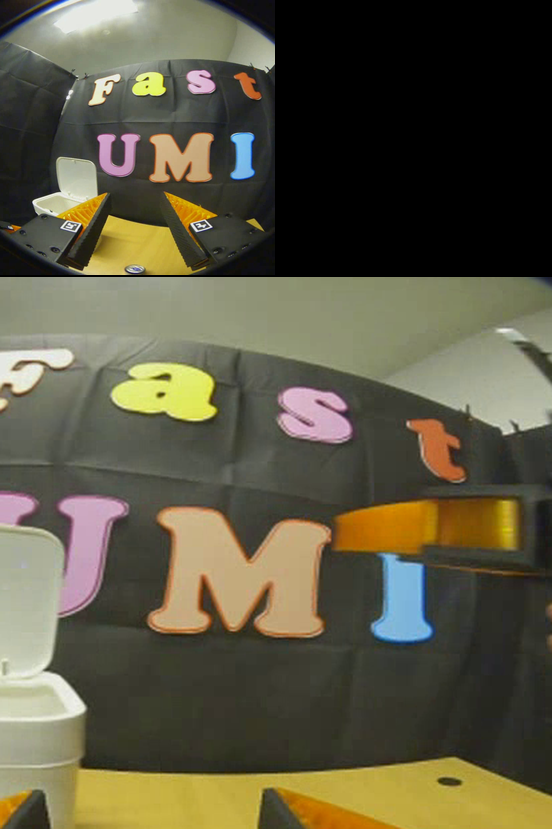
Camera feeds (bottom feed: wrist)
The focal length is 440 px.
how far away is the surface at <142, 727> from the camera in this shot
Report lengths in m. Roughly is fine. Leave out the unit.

0.68

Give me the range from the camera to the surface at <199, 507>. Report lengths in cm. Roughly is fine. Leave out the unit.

78

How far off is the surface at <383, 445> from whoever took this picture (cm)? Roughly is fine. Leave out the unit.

99

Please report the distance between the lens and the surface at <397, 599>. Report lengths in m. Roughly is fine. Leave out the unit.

0.88

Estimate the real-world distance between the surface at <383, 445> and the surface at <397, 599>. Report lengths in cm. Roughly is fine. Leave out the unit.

42

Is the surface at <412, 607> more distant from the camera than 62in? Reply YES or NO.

NO

